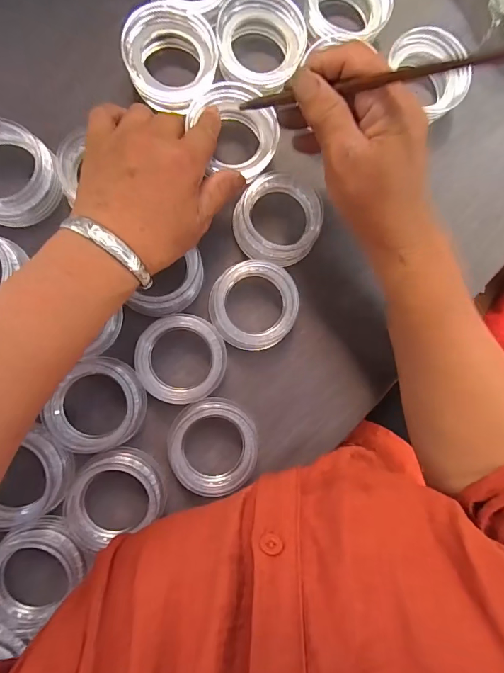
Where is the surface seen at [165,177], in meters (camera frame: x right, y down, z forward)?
(-0.051, -0.094, 0.241)

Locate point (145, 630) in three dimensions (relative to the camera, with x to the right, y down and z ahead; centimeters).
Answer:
(-4.8, 13.3, 18.4)

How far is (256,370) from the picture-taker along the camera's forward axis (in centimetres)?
32.6

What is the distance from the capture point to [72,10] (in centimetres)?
32.4

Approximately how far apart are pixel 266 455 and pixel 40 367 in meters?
0.180

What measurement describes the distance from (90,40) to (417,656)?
44.1 cm

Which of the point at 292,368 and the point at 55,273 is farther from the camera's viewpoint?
the point at 292,368

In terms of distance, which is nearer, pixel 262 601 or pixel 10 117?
pixel 262 601

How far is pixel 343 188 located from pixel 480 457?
190 millimetres

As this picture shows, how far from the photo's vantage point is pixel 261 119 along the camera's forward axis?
31.4 cm

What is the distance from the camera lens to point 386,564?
201mm

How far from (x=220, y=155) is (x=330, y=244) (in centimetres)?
11.3

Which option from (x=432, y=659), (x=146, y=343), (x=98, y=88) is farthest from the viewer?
(x=98, y=88)

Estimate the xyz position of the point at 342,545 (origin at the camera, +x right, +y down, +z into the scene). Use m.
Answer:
(0.046, 0.107, 0.209)

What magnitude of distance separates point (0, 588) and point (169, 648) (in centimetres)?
16.5

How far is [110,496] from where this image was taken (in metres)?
0.303

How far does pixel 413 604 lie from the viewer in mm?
184

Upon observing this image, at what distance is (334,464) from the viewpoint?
0.864 feet

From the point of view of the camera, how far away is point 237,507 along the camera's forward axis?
0.783 ft

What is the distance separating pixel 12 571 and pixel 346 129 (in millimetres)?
364

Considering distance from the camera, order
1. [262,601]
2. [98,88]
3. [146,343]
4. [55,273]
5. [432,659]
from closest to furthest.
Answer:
[432,659] < [262,601] < [55,273] < [146,343] < [98,88]

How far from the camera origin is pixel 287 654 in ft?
0.580

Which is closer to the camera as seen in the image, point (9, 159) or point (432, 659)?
point (432, 659)
